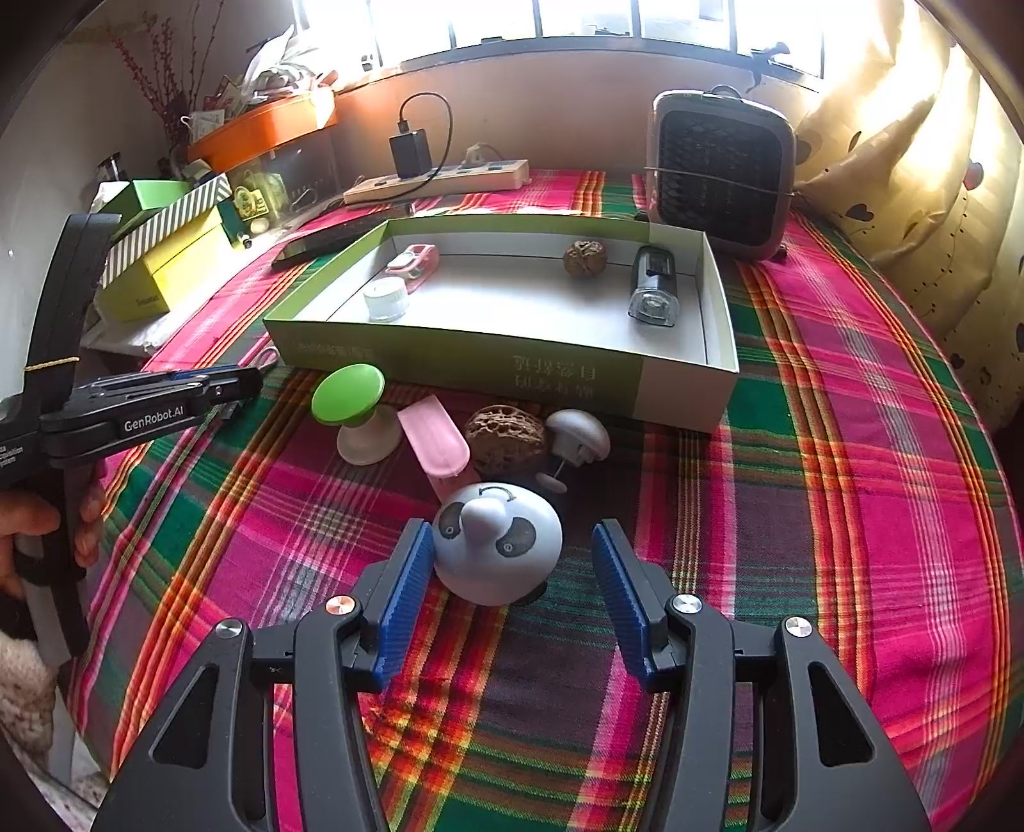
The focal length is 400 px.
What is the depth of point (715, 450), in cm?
14.9
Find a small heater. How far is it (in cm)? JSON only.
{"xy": [720, 154], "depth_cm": 20.2}
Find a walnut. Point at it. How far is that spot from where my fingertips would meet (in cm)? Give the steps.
Where the fingertips would meet: pixel (512, 537), depth ≈ 12.9 cm
Walnut: pixel (506, 440), depth ≈ 13.3 cm
Ahead = object depth - fingertip depth = 13.3 - 12.9 = 0.4 cm
Right of the fingertips ≈ -0.2 cm
Down from the fingertips ≈ -3.3 cm
Total distance = sqrt(ahead^2 + right^2 + down^2) = sqrt(0.4^2 + (-0.2)^2 + (-3.3)^2) = 3.3 cm
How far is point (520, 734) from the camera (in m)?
0.09
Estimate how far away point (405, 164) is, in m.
0.43
